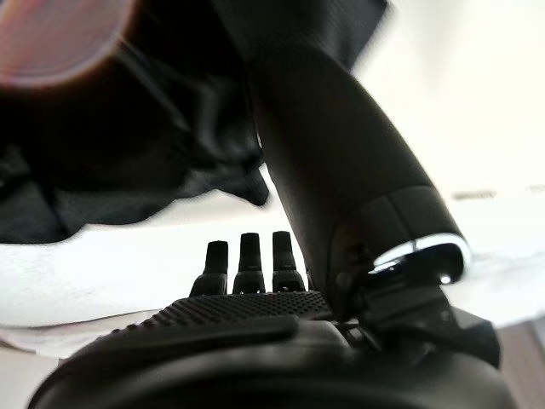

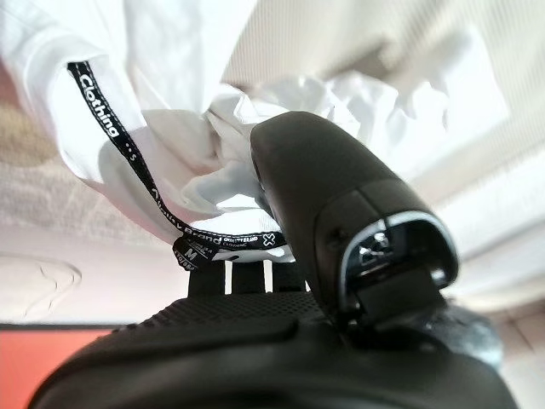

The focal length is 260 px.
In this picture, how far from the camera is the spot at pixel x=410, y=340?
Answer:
49 millimetres
